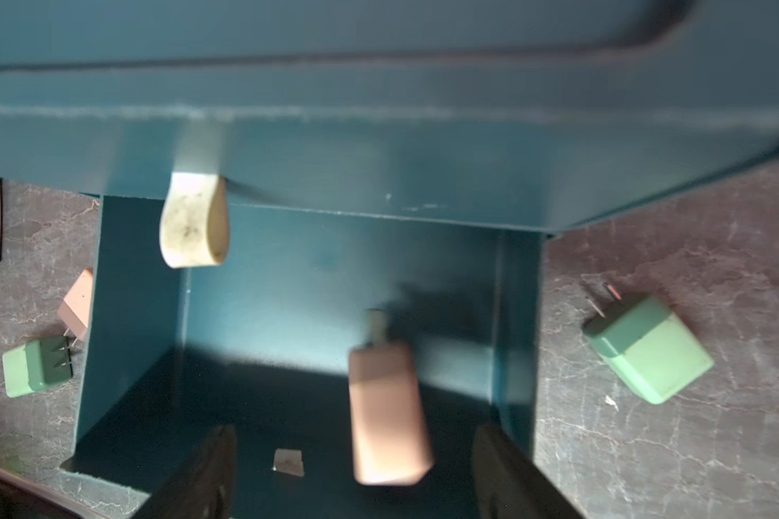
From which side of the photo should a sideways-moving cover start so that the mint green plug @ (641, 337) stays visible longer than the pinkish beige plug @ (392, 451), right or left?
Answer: left
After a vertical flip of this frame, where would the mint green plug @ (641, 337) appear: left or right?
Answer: right
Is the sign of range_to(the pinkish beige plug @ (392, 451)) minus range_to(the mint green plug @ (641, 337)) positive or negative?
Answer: negative
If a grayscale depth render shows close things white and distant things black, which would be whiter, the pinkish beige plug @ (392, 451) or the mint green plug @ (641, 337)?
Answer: the pinkish beige plug
